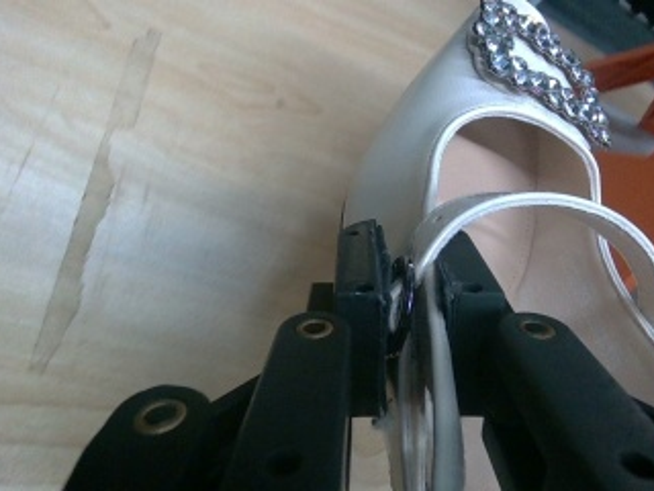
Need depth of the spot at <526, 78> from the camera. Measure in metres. 0.153 meters
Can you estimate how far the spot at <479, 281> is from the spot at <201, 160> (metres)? 0.142 meters
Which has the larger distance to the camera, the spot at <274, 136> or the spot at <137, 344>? the spot at <274, 136>
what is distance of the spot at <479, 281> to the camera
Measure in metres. 0.082 meters
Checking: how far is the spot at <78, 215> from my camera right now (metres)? 0.164 meters
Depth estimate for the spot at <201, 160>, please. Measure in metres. 0.190 meters
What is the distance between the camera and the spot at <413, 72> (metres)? 0.268 meters
